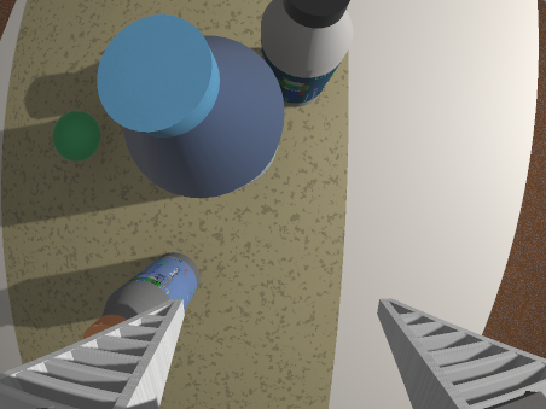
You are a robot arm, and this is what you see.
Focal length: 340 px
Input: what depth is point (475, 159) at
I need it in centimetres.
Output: 27.5
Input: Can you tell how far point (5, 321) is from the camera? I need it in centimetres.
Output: 28.5
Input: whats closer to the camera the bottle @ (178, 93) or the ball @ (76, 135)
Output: bottle
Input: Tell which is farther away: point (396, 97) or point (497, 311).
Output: point (497, 311)
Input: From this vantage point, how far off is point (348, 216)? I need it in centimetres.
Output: 27.8
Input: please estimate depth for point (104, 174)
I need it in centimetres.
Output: 27.2
